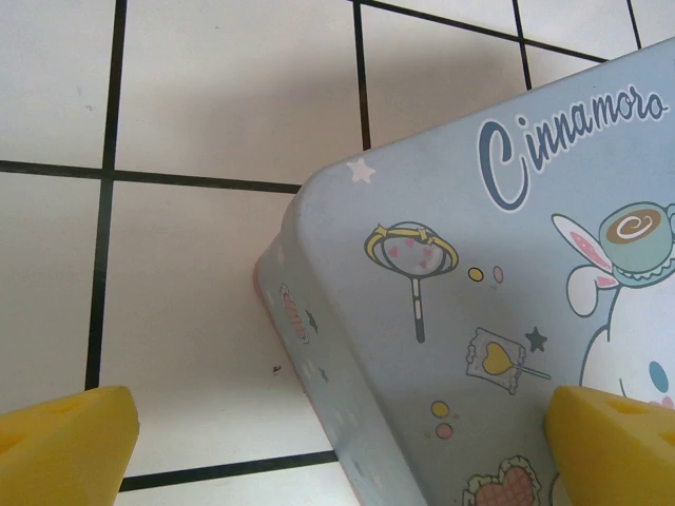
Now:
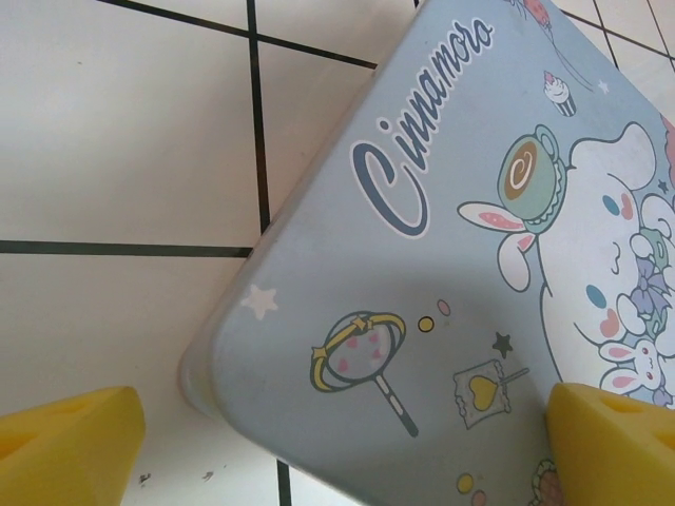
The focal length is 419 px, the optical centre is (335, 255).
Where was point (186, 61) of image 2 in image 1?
[300, 24]
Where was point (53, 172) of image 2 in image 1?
[200, 119]
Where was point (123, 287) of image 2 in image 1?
[256, 216]
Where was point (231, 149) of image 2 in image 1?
[339, 102]
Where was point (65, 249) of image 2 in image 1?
[212, 183]
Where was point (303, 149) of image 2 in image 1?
[400, 104]
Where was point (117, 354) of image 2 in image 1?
[253, 271]
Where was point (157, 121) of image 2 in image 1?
[279, 77]
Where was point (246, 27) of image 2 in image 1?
out of view
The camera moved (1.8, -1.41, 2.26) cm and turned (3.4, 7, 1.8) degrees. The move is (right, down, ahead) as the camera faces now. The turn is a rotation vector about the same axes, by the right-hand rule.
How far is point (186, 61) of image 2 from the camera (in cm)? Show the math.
In image 1: (300, 24)
Lens distortion: small
Without the rotation = (300, 24) rotated by (-3.4, -7, -1.8) degrees = (243, 54)
Parallax in x = 243 − 186 = 57 px
Pixels from centre = 243 − 335 = -92 px
Depth = (focal length × move right − pixels from centre × move ahead) ÷ parallax = (419 × 1.8 − (-92) × 2.26) ÷ 57 = (754.2 − (-207.92)) ÷ 57 = 962.12 ÷ 57 = 16.9 cm
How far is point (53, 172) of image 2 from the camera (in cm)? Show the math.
In image 1: (200, 119)
Lens distortion: small
Without the rotation = (200, 119) rotated by (-3.4, -7, -1.8) degrees = (140, 145)
Parallax in x = 140 − 53 = 87 px
Pixels from centre = 140 − 335 = -195 px
Depth = (focal length × move right − pixels from centre × move ahead) ÷ parallax = (419 × 1.8 − (-195) × 2.26) ÷ 87 = (754.2 − (-440.7)) ÷ 87 = 1194.9 ÷ 87 = 13.7 cm
